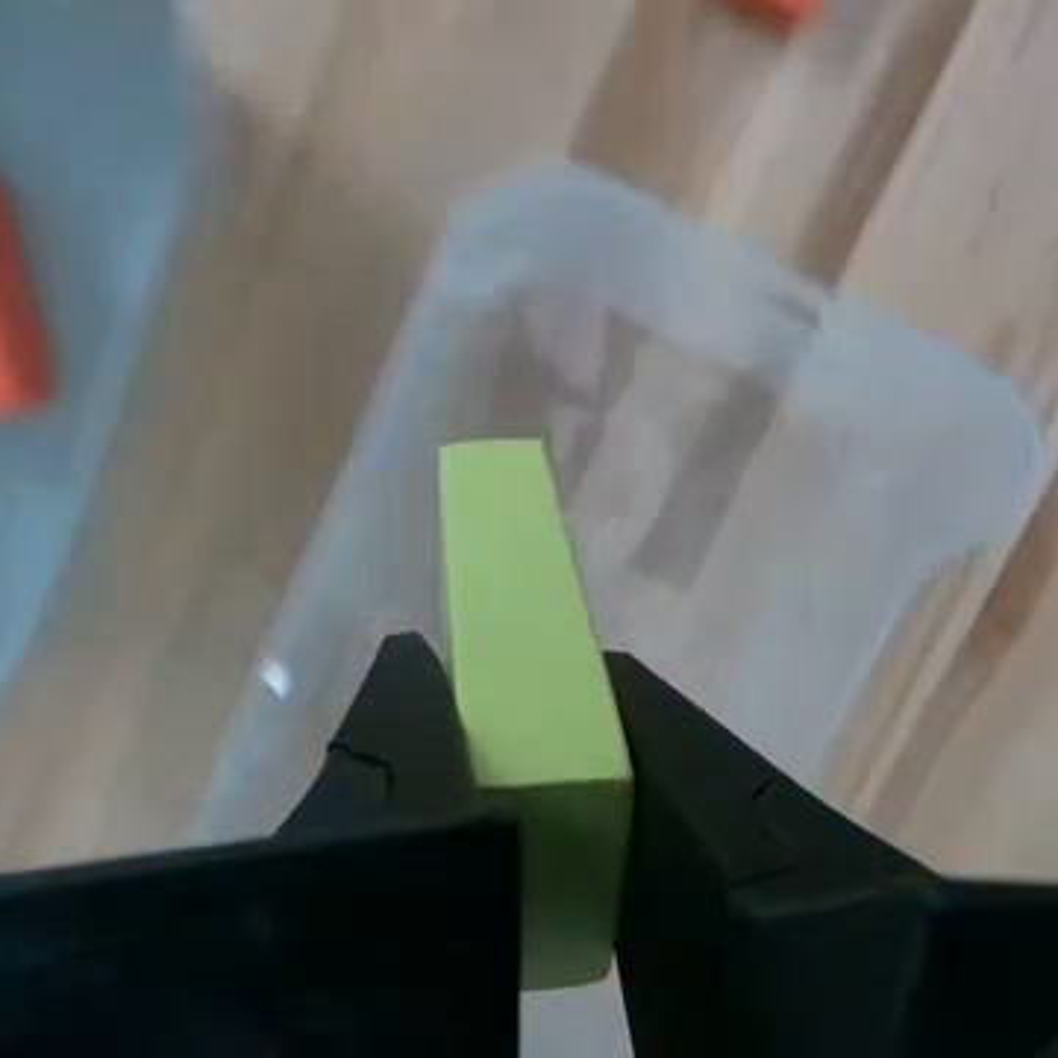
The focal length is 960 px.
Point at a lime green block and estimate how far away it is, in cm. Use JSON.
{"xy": [536, 703], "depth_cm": 8.4}
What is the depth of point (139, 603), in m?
0.28
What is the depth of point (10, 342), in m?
0.24
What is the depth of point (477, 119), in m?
0.26
